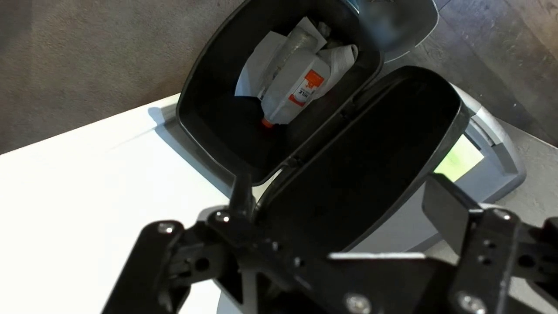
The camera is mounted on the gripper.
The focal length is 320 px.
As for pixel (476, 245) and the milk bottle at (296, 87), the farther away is the milk bottle at (296, 87).
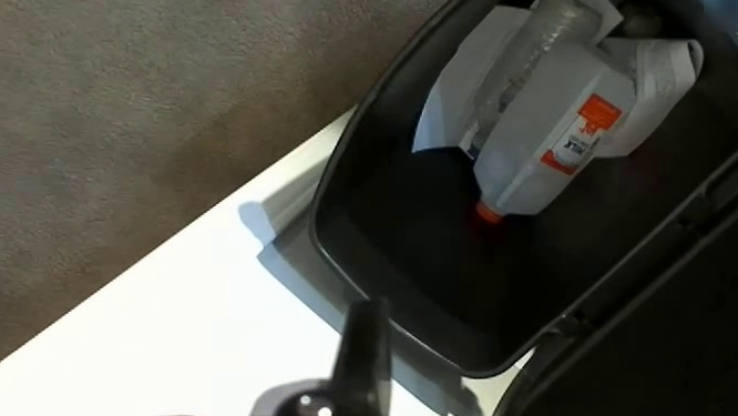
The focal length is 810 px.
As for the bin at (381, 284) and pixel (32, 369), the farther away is the bin at (381, 284).
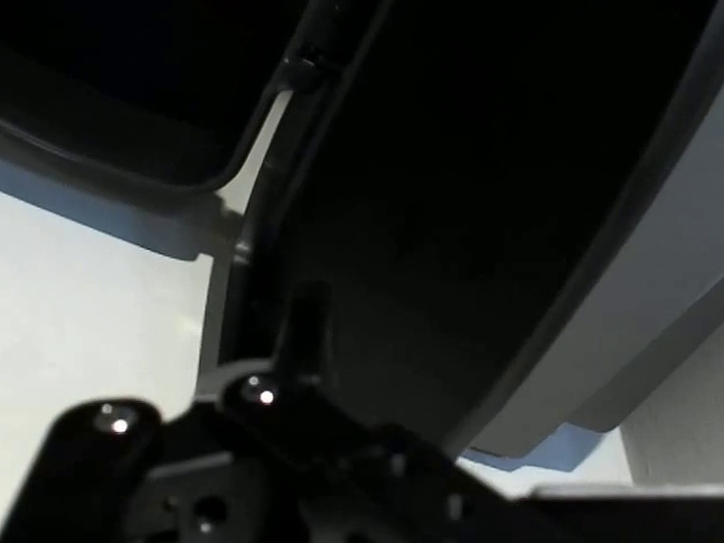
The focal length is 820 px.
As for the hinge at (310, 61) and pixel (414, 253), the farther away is the hinge at (310, 61).
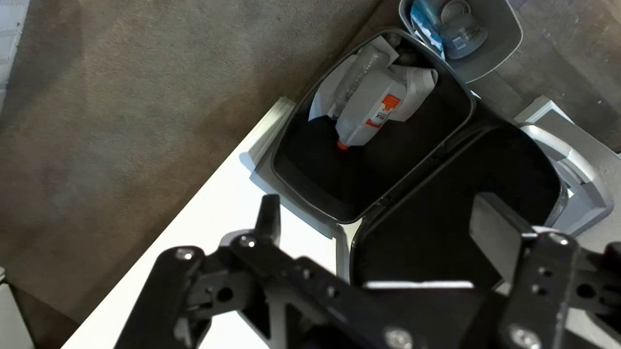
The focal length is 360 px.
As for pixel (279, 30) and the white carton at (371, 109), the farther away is pixel (279, 30).
